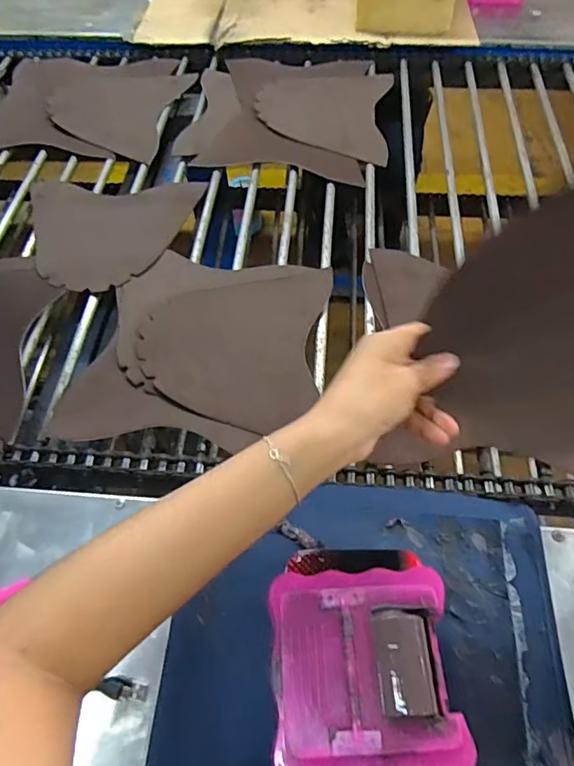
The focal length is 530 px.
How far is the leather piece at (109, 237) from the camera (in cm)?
73.1
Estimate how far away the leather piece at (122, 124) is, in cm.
88.9
